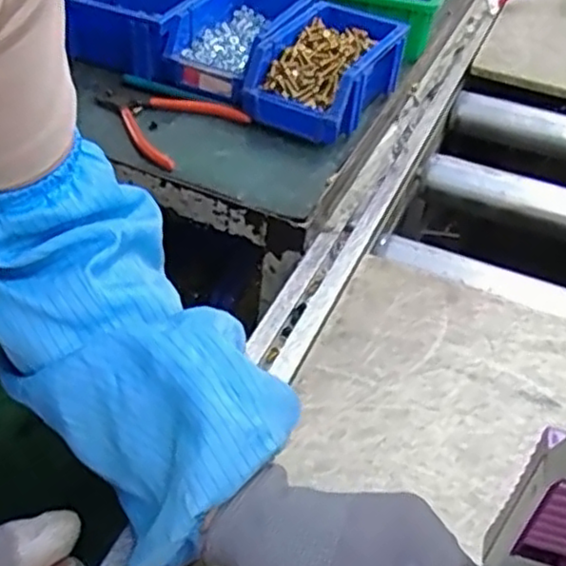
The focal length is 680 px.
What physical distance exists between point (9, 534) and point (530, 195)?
573 mm

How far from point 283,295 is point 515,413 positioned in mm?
180

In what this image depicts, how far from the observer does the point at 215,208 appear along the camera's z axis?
575 mm

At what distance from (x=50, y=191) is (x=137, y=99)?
37.4 cm

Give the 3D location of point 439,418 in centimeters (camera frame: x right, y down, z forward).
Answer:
(10.1, 8.7, 44.9)

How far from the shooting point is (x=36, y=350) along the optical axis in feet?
1.052

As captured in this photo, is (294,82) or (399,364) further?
(294,82)

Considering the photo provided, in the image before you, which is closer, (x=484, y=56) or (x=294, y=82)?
(x=294, y=82)

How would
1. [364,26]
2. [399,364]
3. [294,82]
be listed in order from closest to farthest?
[399,364] → [294,82] → [364,26]

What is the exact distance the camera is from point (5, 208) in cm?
31.2

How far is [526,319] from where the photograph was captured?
20.43 inches

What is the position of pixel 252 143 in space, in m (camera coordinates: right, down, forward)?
(-0.029, -0.133, 0.645)

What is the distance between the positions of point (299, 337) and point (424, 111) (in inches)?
15.32

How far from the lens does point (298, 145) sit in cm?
63.7

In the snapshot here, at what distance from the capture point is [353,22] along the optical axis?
0.699 meters

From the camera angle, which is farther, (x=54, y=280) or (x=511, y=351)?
(x=511, y=351)

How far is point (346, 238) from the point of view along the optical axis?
58.6 cm

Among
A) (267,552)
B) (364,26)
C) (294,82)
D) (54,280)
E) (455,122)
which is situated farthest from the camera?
(455,122)

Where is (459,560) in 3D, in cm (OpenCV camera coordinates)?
(7.2, 11.3, 28.6)

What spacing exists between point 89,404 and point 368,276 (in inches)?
11.06

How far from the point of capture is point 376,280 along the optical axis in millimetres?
540

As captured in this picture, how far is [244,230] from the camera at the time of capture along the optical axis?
577 millimetres

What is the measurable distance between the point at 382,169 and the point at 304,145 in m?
0.082
